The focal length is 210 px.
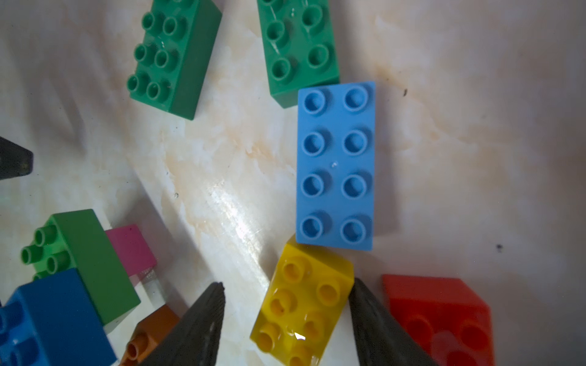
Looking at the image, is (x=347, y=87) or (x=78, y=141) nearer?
(x=347, y=87)

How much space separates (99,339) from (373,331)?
12.1 centimetres

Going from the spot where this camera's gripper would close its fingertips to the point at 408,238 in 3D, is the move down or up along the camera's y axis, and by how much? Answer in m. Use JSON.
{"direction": "up", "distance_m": 0.024}

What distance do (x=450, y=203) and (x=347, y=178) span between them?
51mm

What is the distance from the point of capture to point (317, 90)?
0.087m

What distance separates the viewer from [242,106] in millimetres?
122

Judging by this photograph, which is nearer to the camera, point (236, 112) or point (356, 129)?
point (356, 129)

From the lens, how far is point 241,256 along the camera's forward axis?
0.121 m

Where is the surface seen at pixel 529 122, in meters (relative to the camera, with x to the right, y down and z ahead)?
(0.101, -0.021, 0.085)

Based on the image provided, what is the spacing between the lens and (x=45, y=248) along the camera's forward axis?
115 millimetres

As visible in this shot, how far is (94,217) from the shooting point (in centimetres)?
12.3

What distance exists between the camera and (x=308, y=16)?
92mm

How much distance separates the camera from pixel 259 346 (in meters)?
0.094

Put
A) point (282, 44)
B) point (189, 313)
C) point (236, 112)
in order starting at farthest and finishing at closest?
point (236, 112) → point (282, 44) → point (189, 313)

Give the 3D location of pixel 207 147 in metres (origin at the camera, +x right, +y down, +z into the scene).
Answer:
(-0.049, -0.018, 0.129)

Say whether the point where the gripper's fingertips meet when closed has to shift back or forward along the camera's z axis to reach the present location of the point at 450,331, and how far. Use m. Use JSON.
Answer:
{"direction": "back", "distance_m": 0.020}

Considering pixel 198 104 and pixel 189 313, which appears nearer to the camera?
pixel 189 313

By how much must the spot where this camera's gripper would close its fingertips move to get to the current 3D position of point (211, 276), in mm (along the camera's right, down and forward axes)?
(-47, 6, 32)

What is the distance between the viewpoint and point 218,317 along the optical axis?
0.092 metres

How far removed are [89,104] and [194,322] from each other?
0.182 meters

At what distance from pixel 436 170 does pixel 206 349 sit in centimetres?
12.1

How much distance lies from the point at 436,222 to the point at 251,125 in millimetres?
104

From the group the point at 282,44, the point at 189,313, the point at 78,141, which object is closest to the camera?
the point at 189,313

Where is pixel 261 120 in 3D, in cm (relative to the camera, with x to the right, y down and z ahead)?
(-1.5, -3.1, 11.9)

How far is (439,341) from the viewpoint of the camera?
0.251 ft

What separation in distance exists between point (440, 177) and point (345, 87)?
0.190ft

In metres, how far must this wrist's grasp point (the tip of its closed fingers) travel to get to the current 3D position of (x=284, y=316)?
0.008
